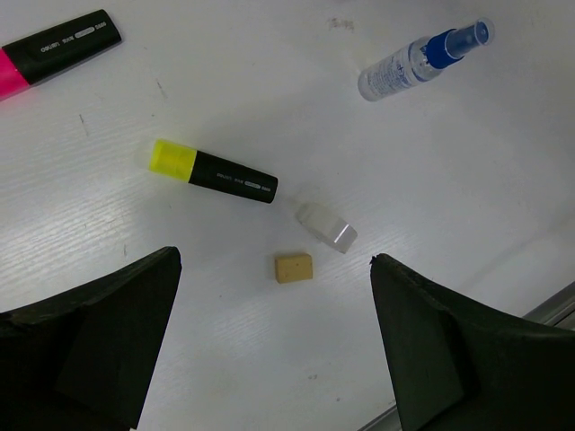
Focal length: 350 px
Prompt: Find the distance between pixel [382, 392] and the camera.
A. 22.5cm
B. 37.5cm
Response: B

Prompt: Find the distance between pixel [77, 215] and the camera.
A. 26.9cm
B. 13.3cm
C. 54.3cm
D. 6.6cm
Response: A

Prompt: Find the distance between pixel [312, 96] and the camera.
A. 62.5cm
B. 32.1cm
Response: B

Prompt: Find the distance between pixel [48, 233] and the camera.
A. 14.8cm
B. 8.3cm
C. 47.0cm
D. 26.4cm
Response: D

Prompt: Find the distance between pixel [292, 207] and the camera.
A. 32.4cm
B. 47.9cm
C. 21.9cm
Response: A

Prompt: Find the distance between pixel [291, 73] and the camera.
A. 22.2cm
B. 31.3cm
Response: B

